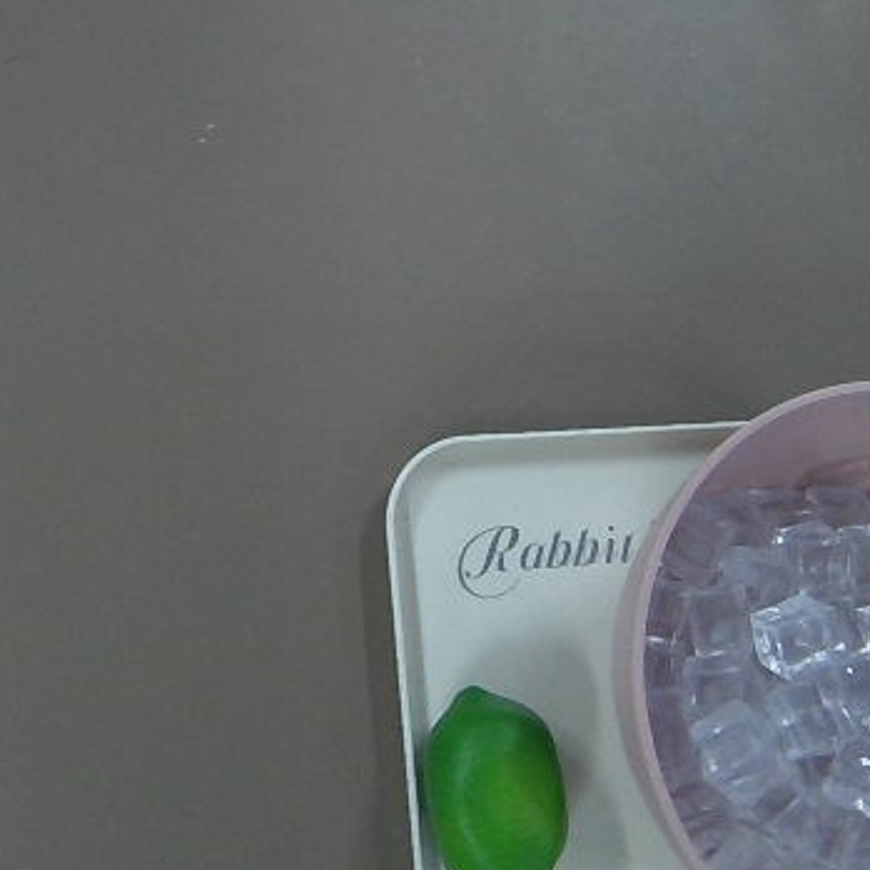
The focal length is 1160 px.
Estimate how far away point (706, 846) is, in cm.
37.6
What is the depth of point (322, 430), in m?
0.465
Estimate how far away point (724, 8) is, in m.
0.544
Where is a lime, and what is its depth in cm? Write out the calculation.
Position in the image: (489, 766)
Edges: (430, 813), (562, 784)
Size in pixels = √((562 - 430)² + (813 - 784)²) = 135 px
Real size ≈ 4.6 cm
Depth = focal length × real size / size in pixels = 1160 × 4.6 / 135 = 39.5 cm
